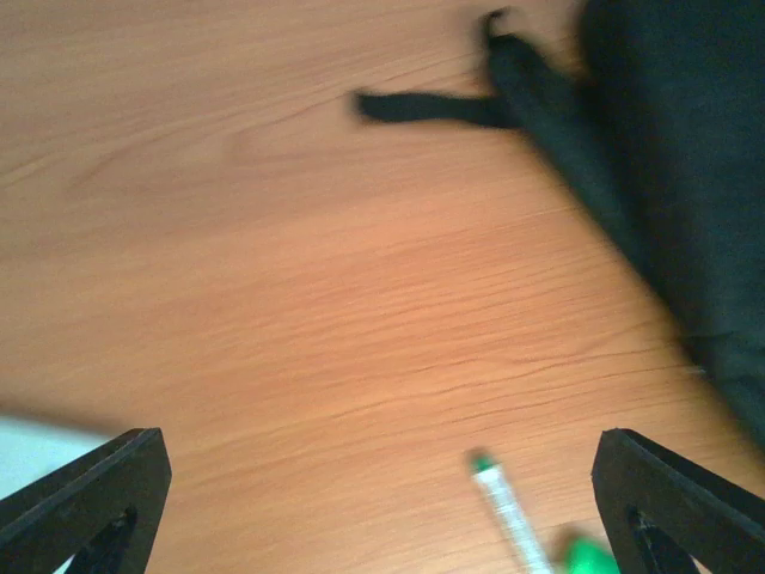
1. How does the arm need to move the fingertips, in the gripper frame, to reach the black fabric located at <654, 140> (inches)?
right by 7, then up by 1, then forward by 9
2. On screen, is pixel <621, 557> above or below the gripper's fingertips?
below
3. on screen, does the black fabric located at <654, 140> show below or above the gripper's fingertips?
above
